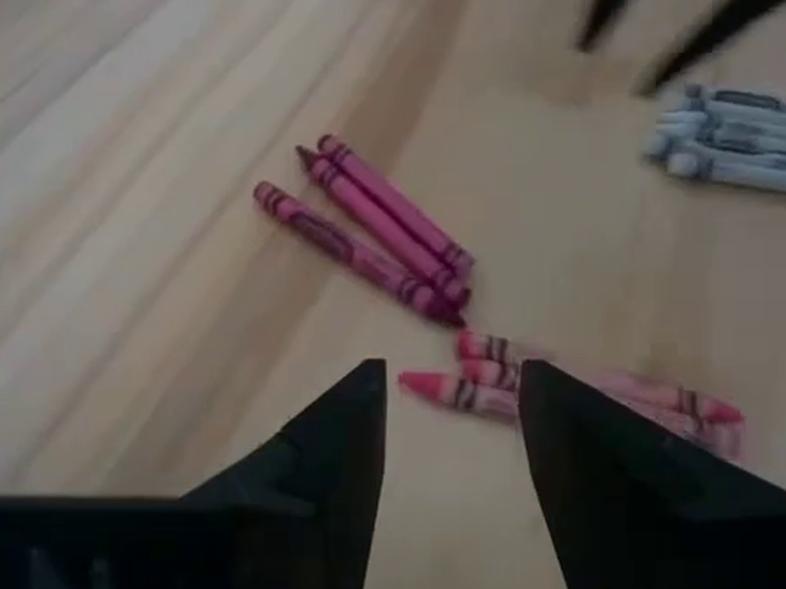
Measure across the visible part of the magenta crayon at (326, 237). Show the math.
Physical span ≈ 9.1 cm
Endpoints: (253, 190), (462, 323)
Apparent span = √((462 - 253)² + (323 - 190)²) = 248 px
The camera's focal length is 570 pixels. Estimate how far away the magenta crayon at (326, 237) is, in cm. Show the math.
Distance = focal length × physical span / apparent span = 570 × 9.1 / 248 = 20.9 cm
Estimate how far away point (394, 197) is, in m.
0.212
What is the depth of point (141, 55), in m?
0.255
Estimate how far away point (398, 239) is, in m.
0.204
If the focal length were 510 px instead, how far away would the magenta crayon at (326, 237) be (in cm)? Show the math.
Distance = focal length × physical span / apparent span = 510 × 9.1 / 248 = 18.7 cm
